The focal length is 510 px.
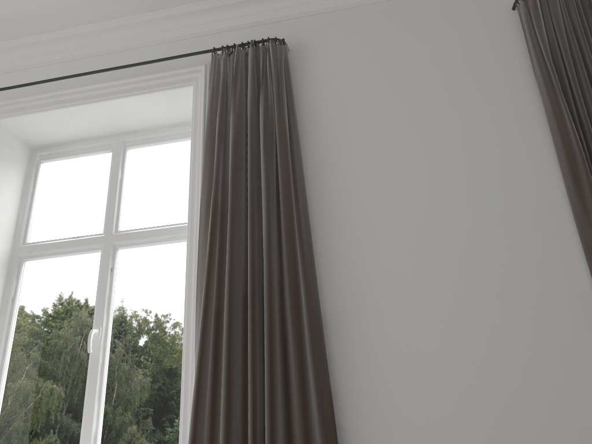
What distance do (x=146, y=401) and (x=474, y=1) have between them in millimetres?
2384

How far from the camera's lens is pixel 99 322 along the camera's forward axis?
2.48 m

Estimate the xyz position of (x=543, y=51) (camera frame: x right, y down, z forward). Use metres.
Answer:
(1.02, -0.71, 2.12)

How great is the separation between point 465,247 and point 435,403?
584mm

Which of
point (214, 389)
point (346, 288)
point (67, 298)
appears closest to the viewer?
point (214, 389)

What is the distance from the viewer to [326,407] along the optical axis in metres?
1.77

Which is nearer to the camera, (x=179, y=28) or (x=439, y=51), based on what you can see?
(x=439, y=51)

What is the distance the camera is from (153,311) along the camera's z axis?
2.49 metres

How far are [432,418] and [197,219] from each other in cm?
122

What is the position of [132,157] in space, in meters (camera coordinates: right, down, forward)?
(-0.92, -0.36, 2.88)

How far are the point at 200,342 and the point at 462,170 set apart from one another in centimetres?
122

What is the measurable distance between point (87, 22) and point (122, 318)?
1.56 metres

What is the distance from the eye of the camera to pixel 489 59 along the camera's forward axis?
2.26 m

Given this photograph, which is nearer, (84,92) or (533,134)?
(533,134)

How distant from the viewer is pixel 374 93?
230cm

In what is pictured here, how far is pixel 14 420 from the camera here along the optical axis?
7.89ft

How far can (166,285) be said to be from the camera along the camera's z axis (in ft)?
8.29

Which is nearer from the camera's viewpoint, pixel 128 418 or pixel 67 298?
pixel 128 418

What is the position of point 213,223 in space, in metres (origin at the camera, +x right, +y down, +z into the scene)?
(-0.33, 0.01, 2.04)

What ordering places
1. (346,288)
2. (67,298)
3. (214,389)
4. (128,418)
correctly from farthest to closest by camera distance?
(67,298), (128,418), (346,288), (214,389)

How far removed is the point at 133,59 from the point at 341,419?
2.05 meters

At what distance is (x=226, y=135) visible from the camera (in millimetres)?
2281

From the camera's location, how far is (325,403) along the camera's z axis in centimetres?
177
